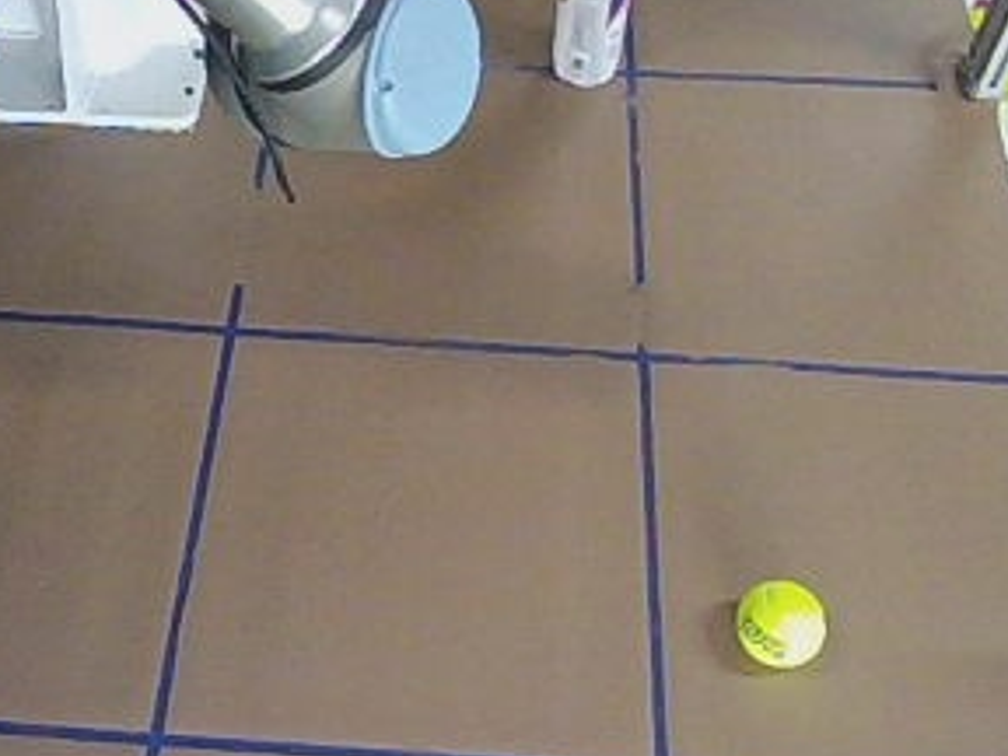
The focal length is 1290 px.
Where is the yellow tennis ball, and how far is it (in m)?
(782, 621), 1.014 m
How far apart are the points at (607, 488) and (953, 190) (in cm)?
53.8
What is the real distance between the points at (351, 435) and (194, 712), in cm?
28.9
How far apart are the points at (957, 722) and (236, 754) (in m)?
0.576
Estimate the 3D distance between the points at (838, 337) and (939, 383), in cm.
10.1
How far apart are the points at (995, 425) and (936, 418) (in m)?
0.054
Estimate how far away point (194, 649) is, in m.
1.069
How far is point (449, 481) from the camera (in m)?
1.159
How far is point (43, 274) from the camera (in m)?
1.299
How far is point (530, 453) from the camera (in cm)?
118.0
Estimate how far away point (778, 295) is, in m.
1.284
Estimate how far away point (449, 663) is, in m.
1.061
